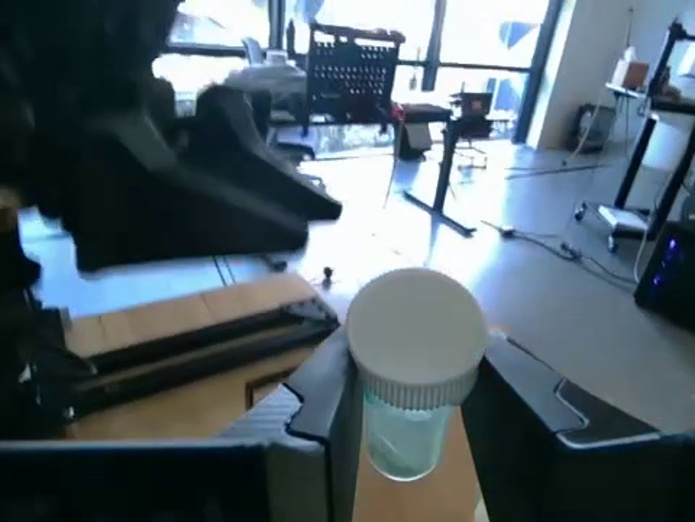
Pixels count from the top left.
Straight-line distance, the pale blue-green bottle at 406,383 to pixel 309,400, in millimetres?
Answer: 23 millimeters
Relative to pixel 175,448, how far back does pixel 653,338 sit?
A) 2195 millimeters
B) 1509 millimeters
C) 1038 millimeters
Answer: A
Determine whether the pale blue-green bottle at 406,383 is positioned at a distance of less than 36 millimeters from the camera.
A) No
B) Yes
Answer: A
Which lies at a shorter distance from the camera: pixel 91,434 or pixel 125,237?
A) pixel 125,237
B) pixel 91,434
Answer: A
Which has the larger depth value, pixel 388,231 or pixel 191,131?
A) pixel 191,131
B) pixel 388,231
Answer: B
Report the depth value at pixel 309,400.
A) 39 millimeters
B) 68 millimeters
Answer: B
